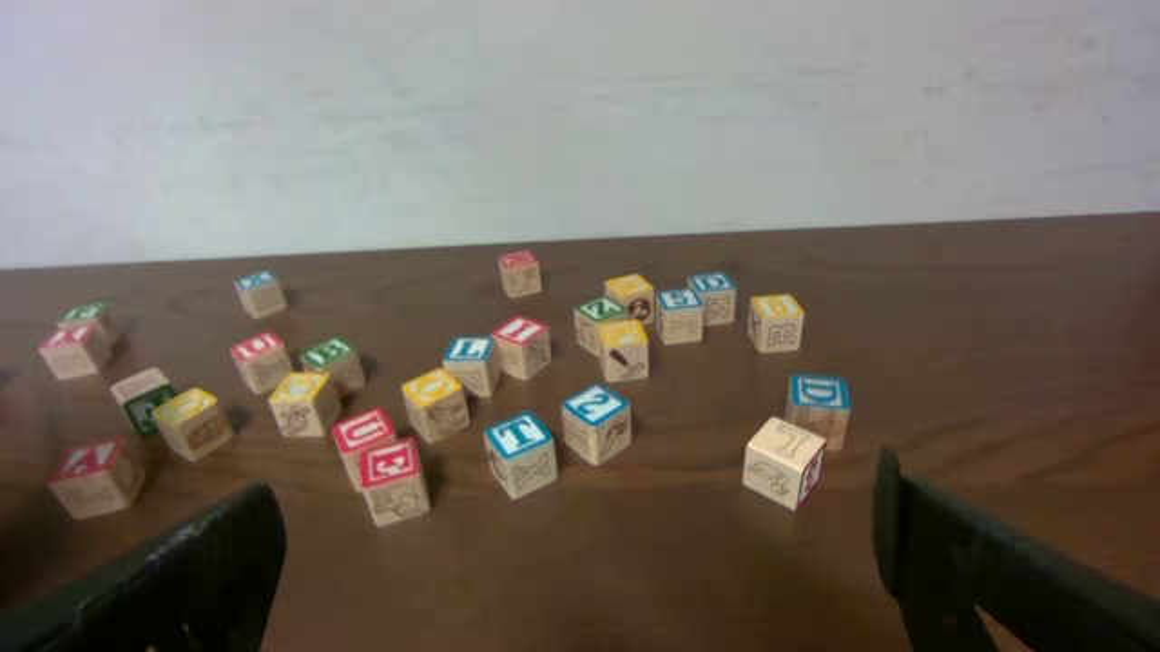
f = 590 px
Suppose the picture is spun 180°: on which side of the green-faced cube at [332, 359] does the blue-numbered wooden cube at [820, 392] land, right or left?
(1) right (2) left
2
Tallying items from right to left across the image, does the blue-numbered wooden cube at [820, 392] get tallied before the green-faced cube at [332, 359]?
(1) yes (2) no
1
